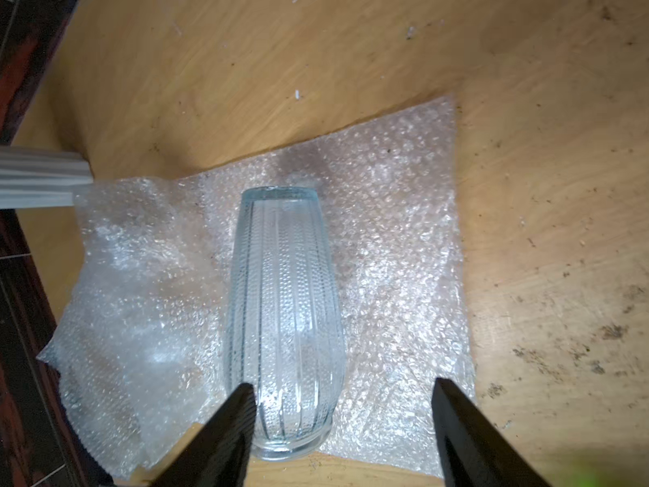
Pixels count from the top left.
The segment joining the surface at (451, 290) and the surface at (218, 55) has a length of 32.4 centimetres.
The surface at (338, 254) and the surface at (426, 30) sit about 18.3 centimetres from each other.
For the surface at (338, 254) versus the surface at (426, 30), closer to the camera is the surface at (426, 30).
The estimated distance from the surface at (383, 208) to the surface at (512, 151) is 10.1 centimetres.
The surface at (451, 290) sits 22.0 centimetres from the camera.
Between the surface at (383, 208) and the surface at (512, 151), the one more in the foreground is the surface at (512, 151).
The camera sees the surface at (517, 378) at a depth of 20.6 centimetres.
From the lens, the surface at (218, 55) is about 30.0 centimetres away.
